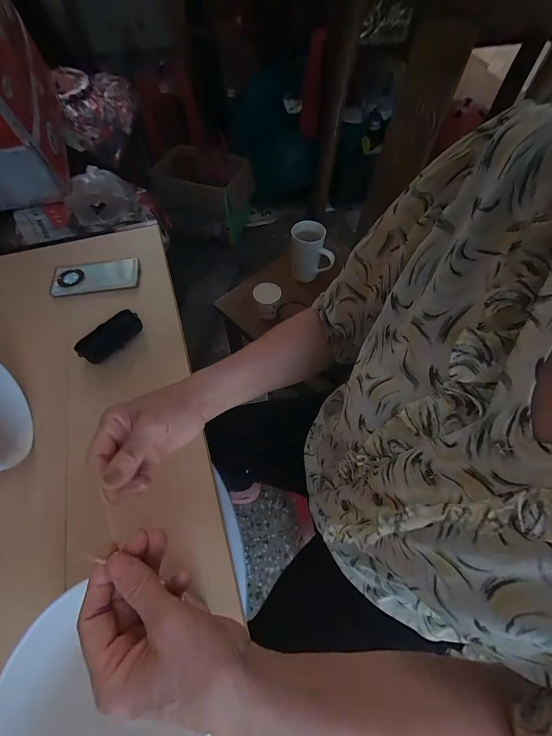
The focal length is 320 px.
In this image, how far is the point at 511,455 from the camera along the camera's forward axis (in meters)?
0.194

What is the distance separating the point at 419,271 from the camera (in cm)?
26.3

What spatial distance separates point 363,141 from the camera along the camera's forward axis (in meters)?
1.924

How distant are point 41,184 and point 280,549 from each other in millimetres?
1271

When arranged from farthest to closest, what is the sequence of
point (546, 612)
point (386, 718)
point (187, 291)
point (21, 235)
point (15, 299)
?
point (187, 291), point (21, 235), point (15, 299), point (386, 718), point (546, 612)

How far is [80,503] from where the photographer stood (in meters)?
0.471

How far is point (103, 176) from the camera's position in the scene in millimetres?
766

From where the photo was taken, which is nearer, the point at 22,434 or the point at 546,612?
the point at 546,612

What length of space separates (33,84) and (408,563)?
48.61 inches

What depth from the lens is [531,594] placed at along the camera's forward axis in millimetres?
184

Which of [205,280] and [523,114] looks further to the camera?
[205,280]

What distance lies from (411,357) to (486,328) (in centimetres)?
6.1

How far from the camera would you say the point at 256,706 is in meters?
0.196

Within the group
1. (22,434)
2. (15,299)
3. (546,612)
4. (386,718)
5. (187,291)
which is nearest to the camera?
(546,612)

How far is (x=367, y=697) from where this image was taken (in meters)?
0.225

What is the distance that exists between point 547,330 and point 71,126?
1.391 meters

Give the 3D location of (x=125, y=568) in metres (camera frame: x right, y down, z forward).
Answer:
(-0.109, 0.146, 0.235)

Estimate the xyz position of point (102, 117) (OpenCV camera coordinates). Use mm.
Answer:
(-570, -823, 1060)

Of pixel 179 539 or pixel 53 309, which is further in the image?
pixel 53 309

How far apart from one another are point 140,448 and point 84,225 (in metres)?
0.835

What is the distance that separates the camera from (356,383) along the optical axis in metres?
0.321

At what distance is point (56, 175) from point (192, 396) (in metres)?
0.960

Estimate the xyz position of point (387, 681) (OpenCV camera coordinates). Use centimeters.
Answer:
(8.4, 23.6, 24.3)
